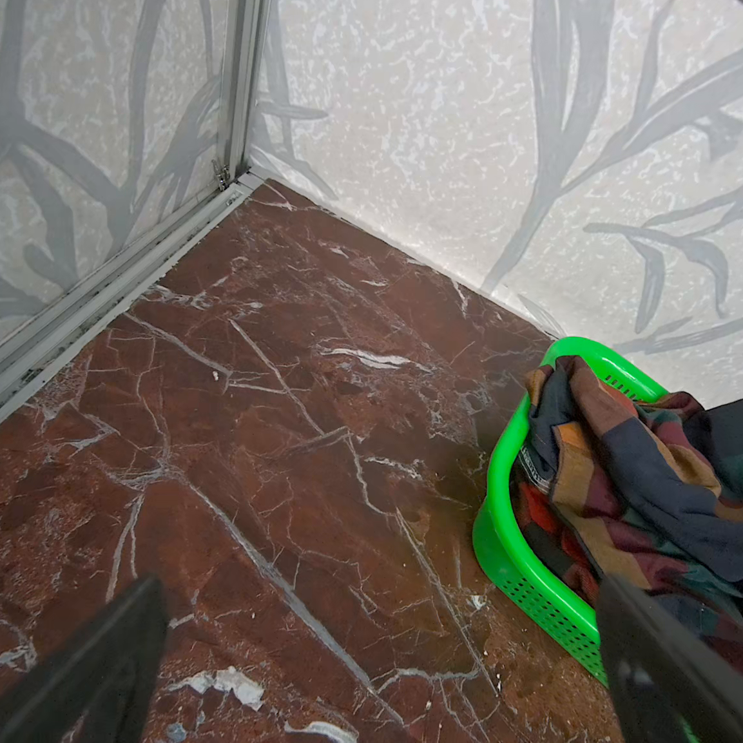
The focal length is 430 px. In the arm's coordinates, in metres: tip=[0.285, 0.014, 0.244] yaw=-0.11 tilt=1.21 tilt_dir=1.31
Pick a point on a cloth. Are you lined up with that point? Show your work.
Cloth: pixel (691, 499)
Spot straight below the gripper: (232, 706)
Gap right in the picture: about 0.256 m
Gap up in the picture: about 0.097 m
Picture right, in the arm's axes = (cos(yaw), sin(yaw)) = (cos(-0.11), sin(-0.11)) = (0.994, -0.110)
Picture up, in the arm's axes = (-sin(yaw), cos(yaw)) = (0.110, 0.994)
Move = gap right * picture right + gap up * picture up = 0.256 * (0.994, -0.110) + 0.097 * (0.110, 0.994) = (0.265, 0.068) m
Target = tip + move = (0.285, 0.014) + (0.265, 0.068) = (0.550, 0.082) m
Length of the move = sqrt(0.265^2 + 0.068^2) = 0.274 m
Lined up (within 0.02 m)? 0.274 >= 0.02, so no
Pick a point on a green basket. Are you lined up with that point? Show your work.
Green basket: pixel (566, 615)
Spot straight below the gripper: (232, 706)
Gap right in the picture: about 0.180 m
Gap up in the picture: about 0.038 m
Picture right, in the arm's axes = (cos(yaw), sin(yaw)) = (cos(-0.11), sin(-0.11)) = (0.994, -0.110)
Picture up, in the arm's axes = (-sin(yaw), cos(yaw)) = (0.110, 0.994)
Move = gap right * picture right + gap up * picture up = 0.180 * (0.994, -0.110) + 0.038 * (0.110, 0.994) = (0.183, 0.018) m
Target = tip + move = (0.285, 0.014) + (0.183, 0.018) = (0.468, 0.032) m
Length of the move = sqrt(0.183^2 + 0.018^2) = 0.184 m
Lined up (within 0.02 m)? 0.184 >= 0.02, so no
